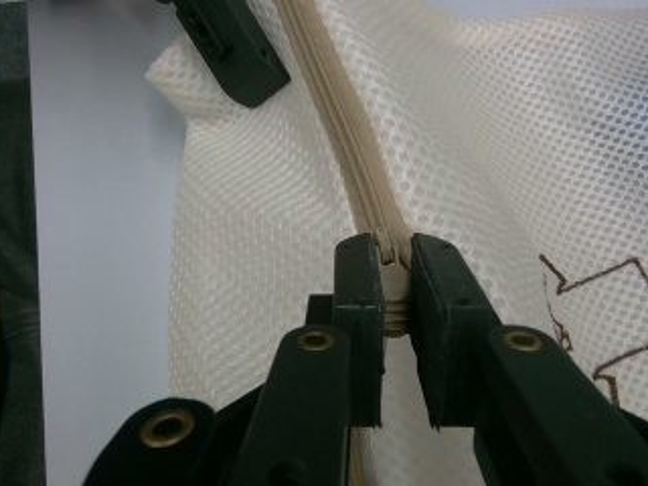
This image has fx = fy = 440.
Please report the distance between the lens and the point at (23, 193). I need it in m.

0.274 metres

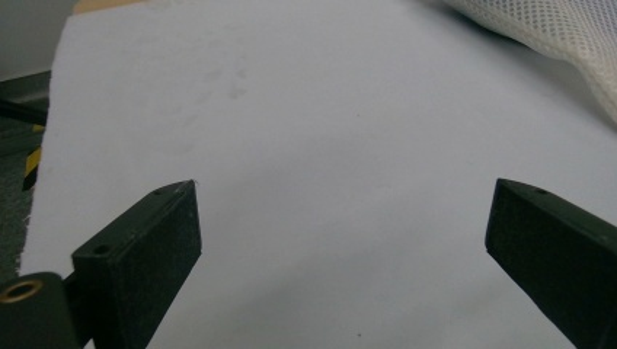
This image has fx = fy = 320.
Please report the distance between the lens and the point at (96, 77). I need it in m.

0.241 metres

